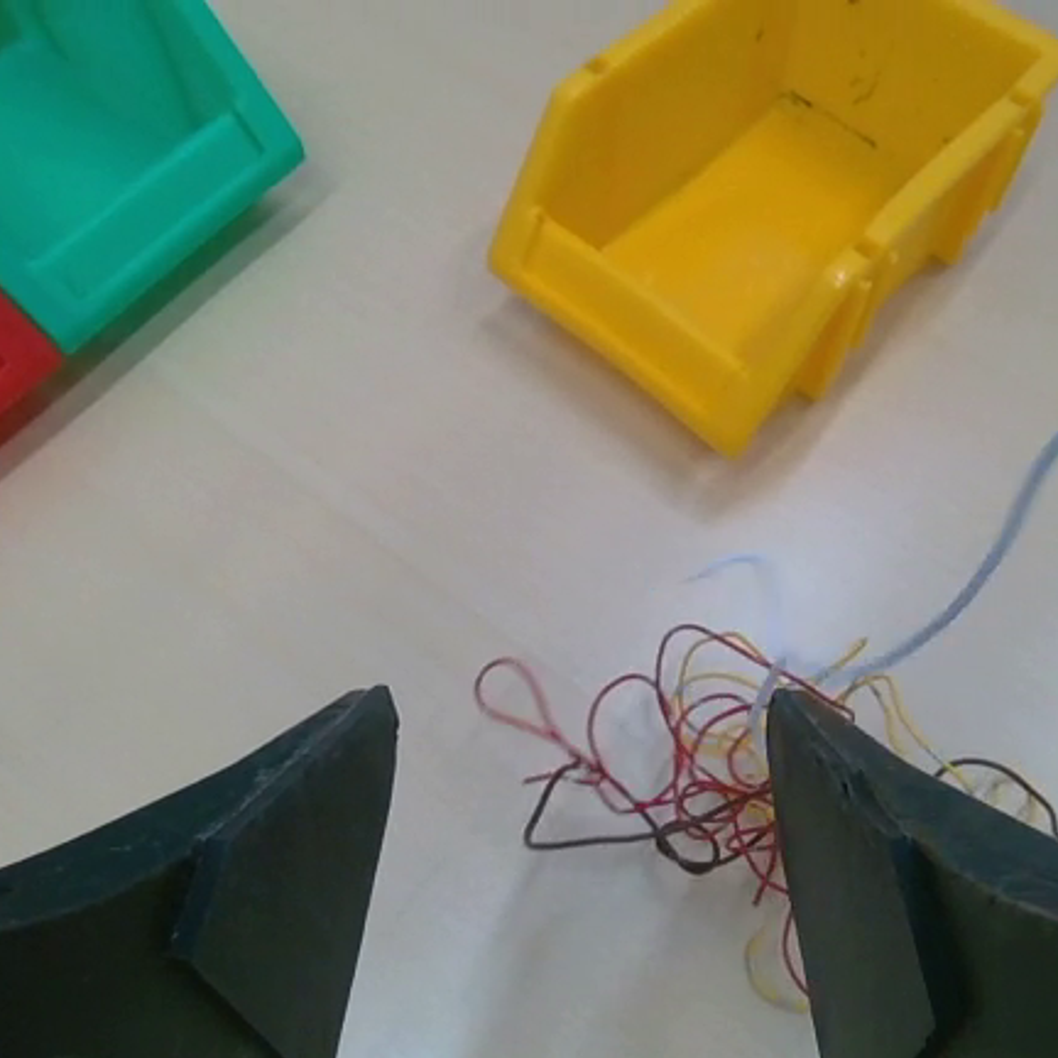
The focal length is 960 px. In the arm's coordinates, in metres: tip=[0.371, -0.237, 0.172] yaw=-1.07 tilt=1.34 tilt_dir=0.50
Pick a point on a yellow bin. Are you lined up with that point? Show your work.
Yellow bin: at (770, 197)
Spot straight below the gripper: (597, 878)
Offset right in the image ≈ 0.070 m
Offset up in the image ≈ 0.273 m
Image right, in the arm's axes = (cos(yaw), sin(yaw)) = (cos(-1.07), sin(-1.07)) = (0.480, -0.877)
Image up, in the arm's axes = (-sin(yaw), cos(yaw)) = (0.877, 0.480)
Move = offset right · image right + offset up · image up = 0.070 · (0.480, -0.877) + 0.273 · (0.877, 0.480) = (0.273, 0.070) m
Goal = tip + move = (0.371, -0.237) + (0.273, 0.070) = (0.644, -0.167) m
Length of the move = √(0.273² + 0.070²) = 0.282 m
Lined up (within 0.02 m)? 0.282 ≥ 0.02, so no
